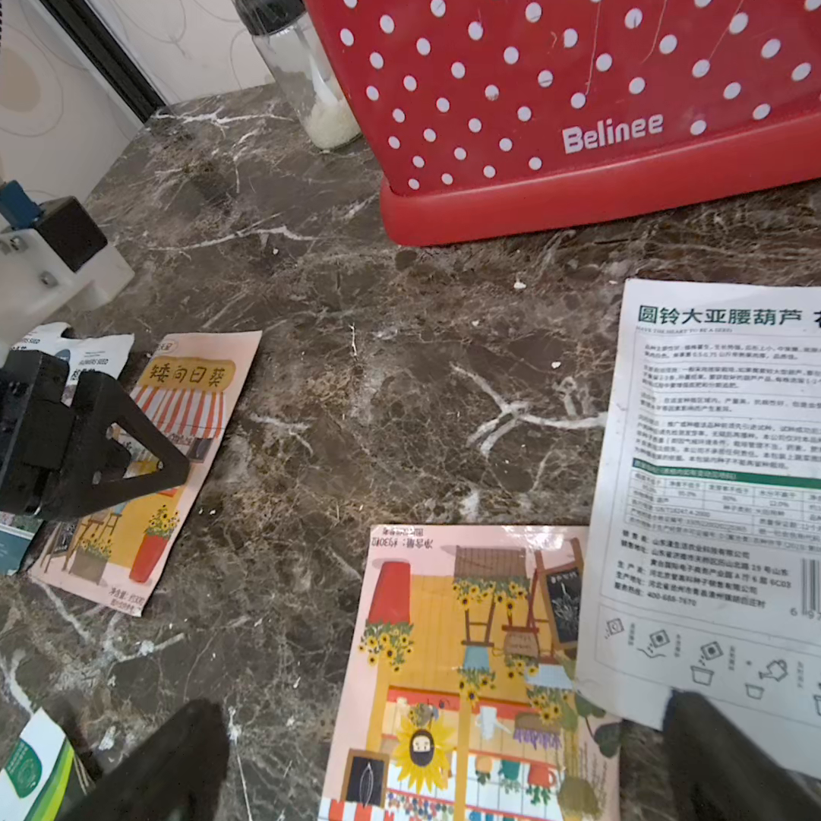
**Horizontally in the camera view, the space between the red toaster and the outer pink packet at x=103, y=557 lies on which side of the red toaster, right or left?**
left

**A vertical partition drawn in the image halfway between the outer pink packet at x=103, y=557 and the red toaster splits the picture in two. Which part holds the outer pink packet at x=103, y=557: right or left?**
left

